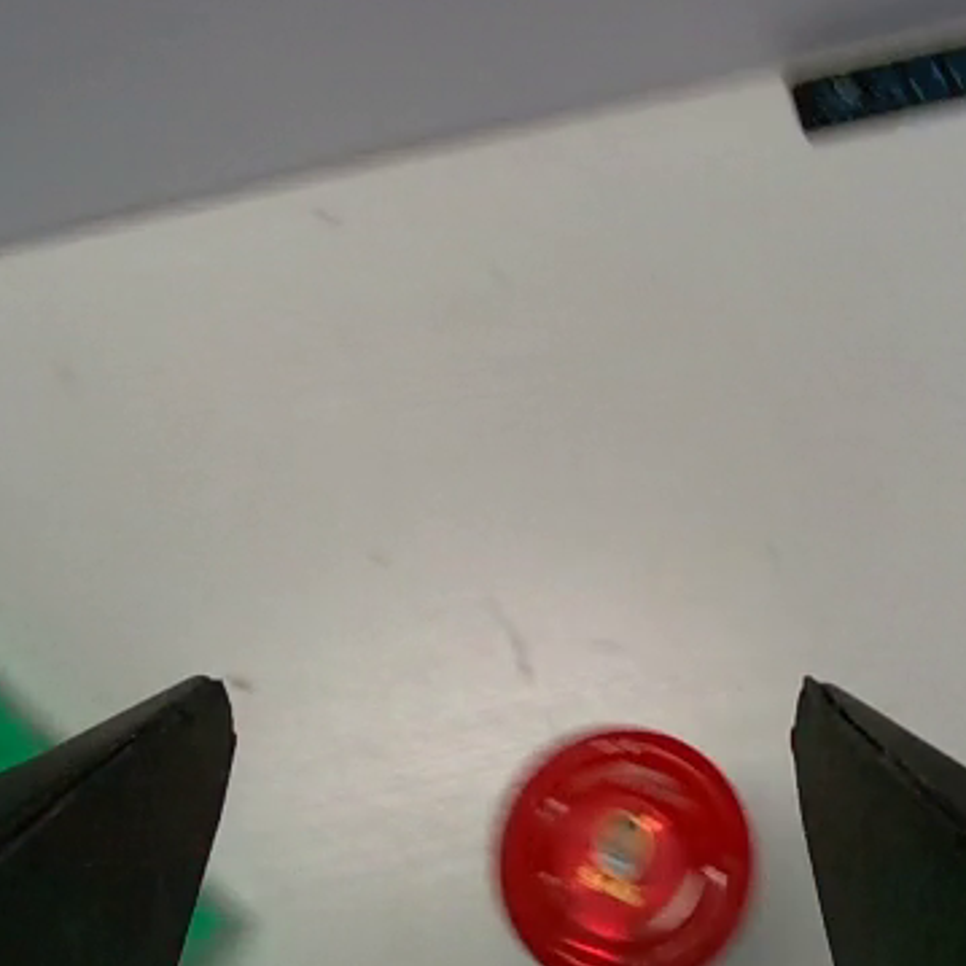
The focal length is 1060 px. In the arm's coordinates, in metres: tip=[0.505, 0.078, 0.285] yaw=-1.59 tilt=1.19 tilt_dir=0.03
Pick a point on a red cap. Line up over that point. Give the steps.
Red cap: pixel (622, 857)
Where the gripper would land: (588, 797)
Gap right in the image ≈ 0.008 m
Gap up in the image ≈ -0.015 m
Image right, in the arm's axes = (cos(yaw), sin(yaw)) = (cos(-1.59), sin(-1.59)) = (-0.019, -1.000)
Image up, in the arm's axes = (-sin(yaw), cos(yaw)) = (1.000, -0.019)
Move = gap right × image right + gap up × image up = 0.008 × (-0.019, -1.000) + (-0.015) × (1.000, -0.019) = (-0.015, -0.008) m
New position = tip + move = (0.505, 0.078) + (-0.015, -0.008) = (0.490, 0.070) m
Length of the move = √((-0.015)² + (-0.008)²) = 0.017 m
Already lined up (within 0.02 m)? 0.017 < 0.02, so yes
